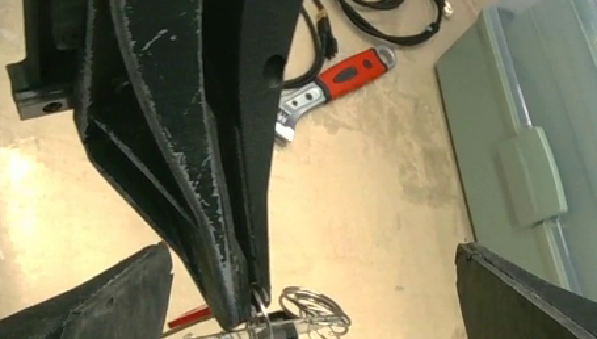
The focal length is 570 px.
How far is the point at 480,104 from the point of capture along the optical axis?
2.077 feet

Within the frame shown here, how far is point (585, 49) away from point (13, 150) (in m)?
0.521

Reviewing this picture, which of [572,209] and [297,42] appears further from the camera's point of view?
[297,42]

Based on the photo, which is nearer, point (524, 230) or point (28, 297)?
point (28, 297)

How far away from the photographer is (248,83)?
0.511 feet

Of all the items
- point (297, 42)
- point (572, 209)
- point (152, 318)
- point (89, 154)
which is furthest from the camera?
point (297, 42)

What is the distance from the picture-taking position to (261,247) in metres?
0.177

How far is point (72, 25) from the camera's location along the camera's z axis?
0.477 feet

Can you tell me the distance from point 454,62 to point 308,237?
29.9cm

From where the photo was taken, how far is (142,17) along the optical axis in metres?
0.128

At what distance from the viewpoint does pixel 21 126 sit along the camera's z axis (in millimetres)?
453

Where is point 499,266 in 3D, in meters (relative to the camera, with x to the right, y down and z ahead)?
(0.040, 0.019, 0.113)

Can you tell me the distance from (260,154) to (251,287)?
4.3 centimetres

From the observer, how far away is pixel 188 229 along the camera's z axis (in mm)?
178

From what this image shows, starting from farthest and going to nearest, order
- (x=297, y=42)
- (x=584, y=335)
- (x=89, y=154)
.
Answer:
1. (x=297, y=42)
2. (x=89, y=154)
3. (x=584, y=335)

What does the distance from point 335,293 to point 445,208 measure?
18.6cm

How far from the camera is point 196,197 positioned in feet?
0.526

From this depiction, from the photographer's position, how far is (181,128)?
0.150 metres

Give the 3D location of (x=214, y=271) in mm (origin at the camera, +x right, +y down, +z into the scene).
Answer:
(-25, 30, 172)

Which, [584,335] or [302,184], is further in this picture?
[302,184]

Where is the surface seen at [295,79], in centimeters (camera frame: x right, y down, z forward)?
(-0.2, -9.6, 60.0)

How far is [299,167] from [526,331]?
0.473 meters

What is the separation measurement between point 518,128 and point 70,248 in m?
0.434
